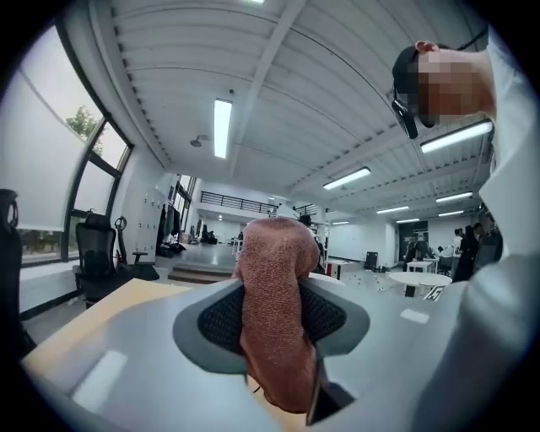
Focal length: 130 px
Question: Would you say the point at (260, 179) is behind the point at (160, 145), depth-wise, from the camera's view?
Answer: yep

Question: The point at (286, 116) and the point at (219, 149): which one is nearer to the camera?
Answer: the point at (286, 116)

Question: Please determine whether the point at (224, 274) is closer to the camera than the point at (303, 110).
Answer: nope

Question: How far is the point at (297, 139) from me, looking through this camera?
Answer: ~2.01 m

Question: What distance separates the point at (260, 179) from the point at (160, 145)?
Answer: ~2.77 m

